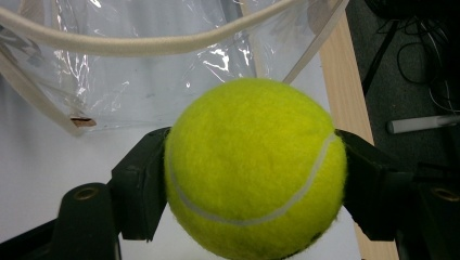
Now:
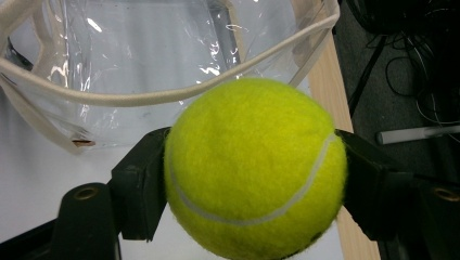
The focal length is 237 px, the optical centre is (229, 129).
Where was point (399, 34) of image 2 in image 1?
[412, 18]
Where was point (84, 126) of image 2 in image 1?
[83, 106]
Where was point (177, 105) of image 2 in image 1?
[183, 88]
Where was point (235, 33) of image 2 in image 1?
[243, 5]
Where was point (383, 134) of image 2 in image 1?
[394, 124]
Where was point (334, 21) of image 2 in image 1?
out of view
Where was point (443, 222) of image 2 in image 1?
on the gripper
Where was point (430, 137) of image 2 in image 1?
[443, 125]
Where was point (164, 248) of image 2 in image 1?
[170, 234]
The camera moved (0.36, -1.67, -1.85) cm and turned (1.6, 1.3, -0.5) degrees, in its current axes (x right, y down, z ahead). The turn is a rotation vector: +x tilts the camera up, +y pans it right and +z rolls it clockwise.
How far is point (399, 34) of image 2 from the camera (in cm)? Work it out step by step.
In image 1: (412, 18)
Lens distortion: small
With the camera's turn undone = (412, 18) rotated by (-1.6, -1.3, 0.5) degrees = (402, 29)
Parallax in y = 29 − 34 = -5 px, too small to triangulate
Depth ≈ 149.8 cm
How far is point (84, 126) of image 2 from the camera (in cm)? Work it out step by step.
In image 1: (83, 106)
Lens distortion: small
With the camera's turn undone = (83, 106) rotated by (-1.6, -1.3, 0.5) degrees = (76, 111)
Parallax in y = 111 − 126 = -15 px
Pixels from centre = 111 − 129 = -18 px
Depth = (focal length × move down − pixels from centre × move ahead) / parallax = (237 × (-1.67) − (-18) × (-1.85)) / (-15) = (-395.79 − 33.3) / (-15) = -429.09 / (-15) = 28.6 cm
